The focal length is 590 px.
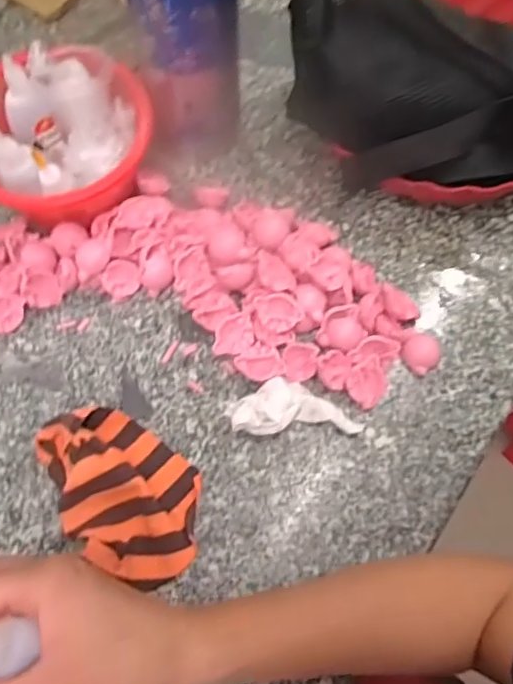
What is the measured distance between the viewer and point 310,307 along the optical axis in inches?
17.59

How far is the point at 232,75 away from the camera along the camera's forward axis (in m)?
0.473

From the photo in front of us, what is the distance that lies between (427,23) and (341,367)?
24.8 centimetres

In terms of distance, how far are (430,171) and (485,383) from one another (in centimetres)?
17.0

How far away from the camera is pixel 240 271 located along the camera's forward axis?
1.489 ft

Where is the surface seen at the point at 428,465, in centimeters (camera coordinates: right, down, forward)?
(12.6, 9.0, 42.8)

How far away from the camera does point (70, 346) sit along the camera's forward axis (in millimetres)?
459

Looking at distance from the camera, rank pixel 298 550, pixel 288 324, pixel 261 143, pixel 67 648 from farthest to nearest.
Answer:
1. pixel 261 143
2. pixel 288 324
3. pixel 298 550
4. pixel 67 648

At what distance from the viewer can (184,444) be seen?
0.430m

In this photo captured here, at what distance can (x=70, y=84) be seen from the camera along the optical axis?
461mm

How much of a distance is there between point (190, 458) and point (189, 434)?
0.018 meters

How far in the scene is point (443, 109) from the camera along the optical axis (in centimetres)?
43.9

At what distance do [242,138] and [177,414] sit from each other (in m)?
0.266

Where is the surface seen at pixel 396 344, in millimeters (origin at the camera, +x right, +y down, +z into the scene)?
(105, 2, 442)

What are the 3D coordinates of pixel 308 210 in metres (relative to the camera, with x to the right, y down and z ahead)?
(0.045, -0.113, 0.510)

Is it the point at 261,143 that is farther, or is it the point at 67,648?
the point at 261,143

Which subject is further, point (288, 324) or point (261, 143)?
point (261, 143)

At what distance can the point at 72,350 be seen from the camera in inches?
18.03

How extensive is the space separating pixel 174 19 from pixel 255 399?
10.38 inches

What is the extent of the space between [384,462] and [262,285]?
0.523 ft

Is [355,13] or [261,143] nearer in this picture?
[355,13]

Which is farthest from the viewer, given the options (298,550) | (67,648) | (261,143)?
(261,143)

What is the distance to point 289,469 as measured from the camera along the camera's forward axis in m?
0.425
